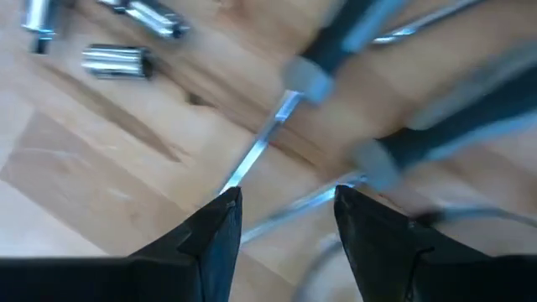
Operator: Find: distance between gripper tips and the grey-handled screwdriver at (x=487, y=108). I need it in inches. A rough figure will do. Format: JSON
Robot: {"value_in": 3}
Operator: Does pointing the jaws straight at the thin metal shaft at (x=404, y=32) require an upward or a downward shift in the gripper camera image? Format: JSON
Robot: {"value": "up"}
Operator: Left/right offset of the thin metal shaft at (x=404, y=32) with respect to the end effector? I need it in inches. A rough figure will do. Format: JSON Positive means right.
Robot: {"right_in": 2}
